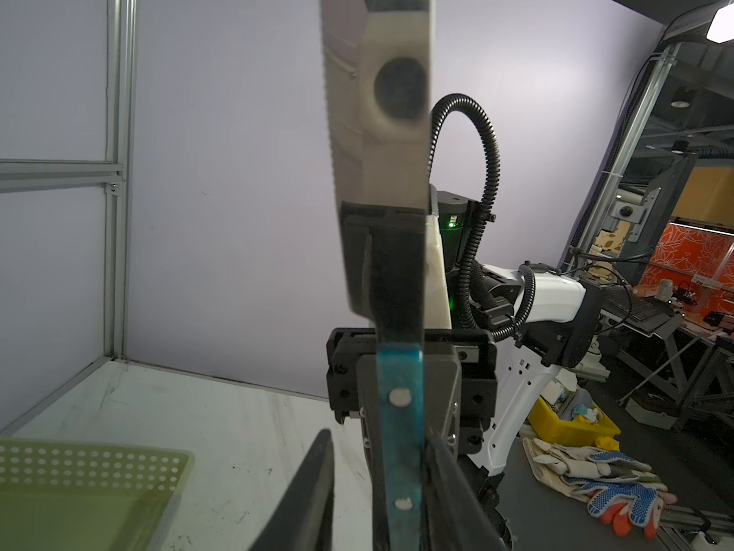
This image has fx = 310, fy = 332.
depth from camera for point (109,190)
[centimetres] Close to 63.6 cm.
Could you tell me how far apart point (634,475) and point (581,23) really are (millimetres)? About 908 mm, straight-line.
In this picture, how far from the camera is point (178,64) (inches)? Point (178,64) sits about 23.5 in away.
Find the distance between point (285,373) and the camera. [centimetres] 80.2 cm from the camera.
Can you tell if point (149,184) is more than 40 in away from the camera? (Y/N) N
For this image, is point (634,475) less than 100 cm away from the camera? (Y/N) Y
